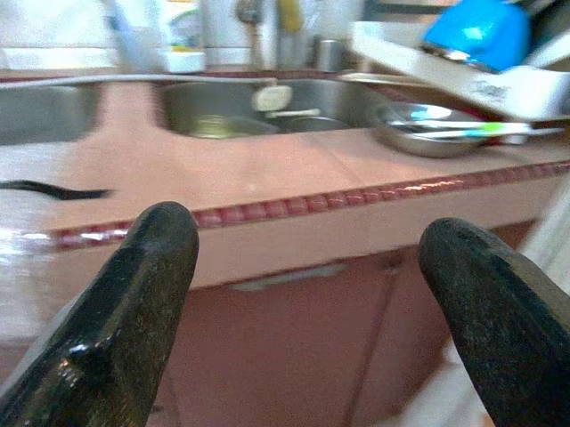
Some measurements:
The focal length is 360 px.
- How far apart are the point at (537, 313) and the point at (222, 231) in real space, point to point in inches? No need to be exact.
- 10 in.
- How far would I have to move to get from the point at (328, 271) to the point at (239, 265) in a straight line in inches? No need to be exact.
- 6 in.
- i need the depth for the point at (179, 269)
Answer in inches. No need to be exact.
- 3 in.
